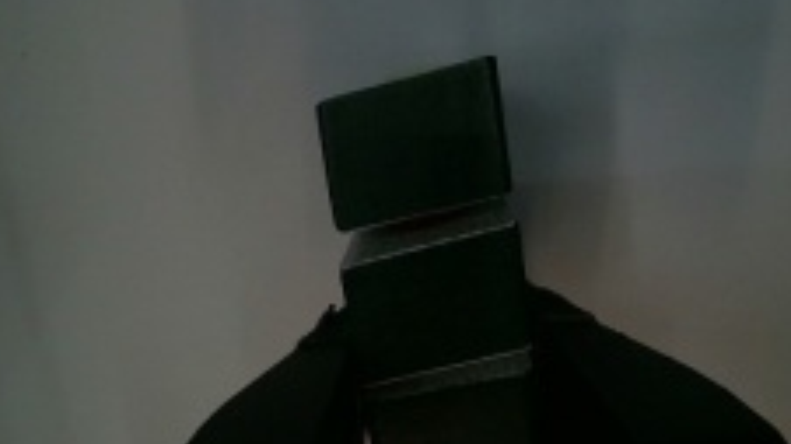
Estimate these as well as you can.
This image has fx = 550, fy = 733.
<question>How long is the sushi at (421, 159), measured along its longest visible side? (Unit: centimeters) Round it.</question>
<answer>3 centimeters.</answer>
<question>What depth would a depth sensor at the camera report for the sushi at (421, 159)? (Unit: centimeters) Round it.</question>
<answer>10 centimeters.</answer>
